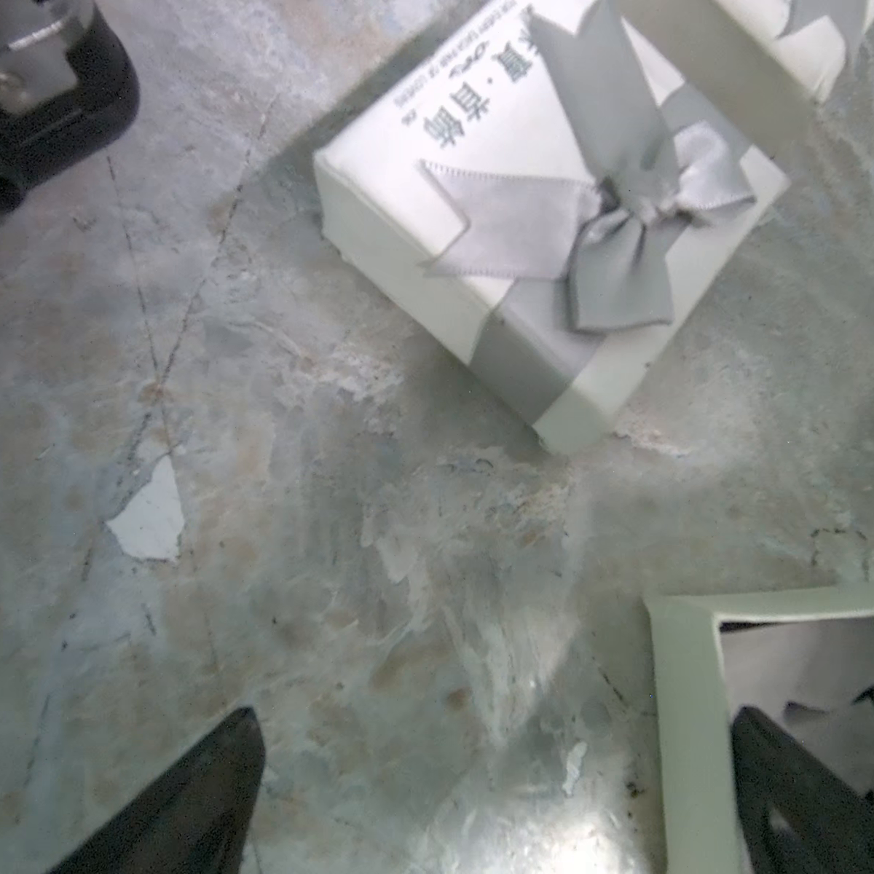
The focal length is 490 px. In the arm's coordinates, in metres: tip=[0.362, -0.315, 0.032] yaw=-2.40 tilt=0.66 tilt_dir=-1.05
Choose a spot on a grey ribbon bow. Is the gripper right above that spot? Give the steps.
Grey ribbon bow: at (545, 229)
Going straight down, the gripper lands at: (479, 688)
Error right in the image: about 0.007 m
Error up in the image: about 0.088 m
Image right, in the arm's axes = (cos(yaw), sin(yaw)) = (cos(-2.40), sin(-2.40)) = (-0.737, -0.675)
Image up, in the arm's axes = (-sin(yaw), cos(yaw)) = (0.675, -0.737)
Move = error right * image right + error up * image up = 0.007 * (-0.737, -0.675) + 0.088 * (0.675, -0.737) = (0.054, -0.070) m
Target = tip + move = (0.362, -0.315) + (0.054, -0.070) = (0.416, -0.385) m
Distance to move = sqrt(0.054^2 + (-0.070)^2) = 0.088 m
Lined up (within 0.02 m)? 0.088 >= 0.02, so no
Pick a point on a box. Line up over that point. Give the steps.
Box: at (477, 116)
Going straight down, the gripper lands at: (479, 688)
Error right in the image: about -0.006 m
Error up in the image: about 0.109 m
Image right, in the arm's axes = (cos(yaw), sin(yaw)) = (cos(-2.40), sin(-2.40)) = (-0.737, -0.675)
Image up, in the arm's axes = (-sin(yaw), cos(yaw)) = (0.675, -0.737)
Move = error right * image right + error up * image up = -0.006 * (-0.737, -0.675) + 0.109 * (0.675, -0.737) = (0.078, -0.076) m
Target = tip + move = (0.362, -0.315) + (0.078, -0.076) = (0.440, -0.391) m
Distance to move = sqrt(0.078^2 + (-0.076)^2) = 0.109 m
Already lined up (within 0.02 m)? 0.109 >= 0.02, so no
